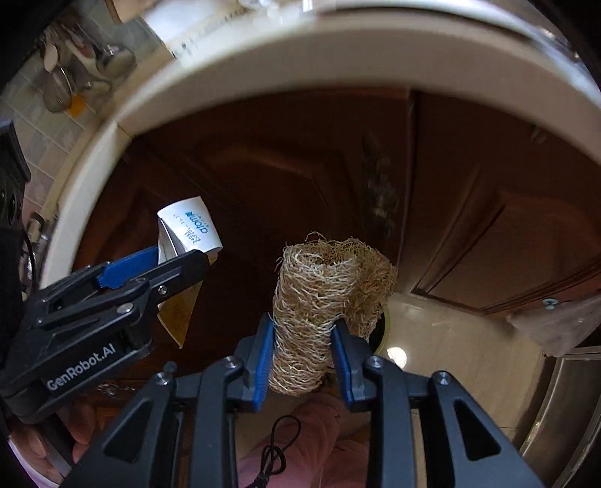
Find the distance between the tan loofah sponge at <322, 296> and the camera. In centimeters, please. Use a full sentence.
The tan loofah sponge at <322, 296> has a depth from the camera of 10.3 centimeters.
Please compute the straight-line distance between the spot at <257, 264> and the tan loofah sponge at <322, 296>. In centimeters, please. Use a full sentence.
In the real scene, the spot at <257, 264> and the tan loofah sponge at <322, 296> are separated by 55.5 centimeters, point to point.
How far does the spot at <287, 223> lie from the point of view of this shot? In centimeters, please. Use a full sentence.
Looking through the camera, the spot at <287, 223> is about 41.0 centimeters away.
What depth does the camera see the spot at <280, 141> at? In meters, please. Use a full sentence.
The range from the camera to the spot at <280, 141> is 0.175 meters.
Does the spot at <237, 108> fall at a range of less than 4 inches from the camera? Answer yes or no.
No.
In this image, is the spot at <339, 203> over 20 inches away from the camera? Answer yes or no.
No.
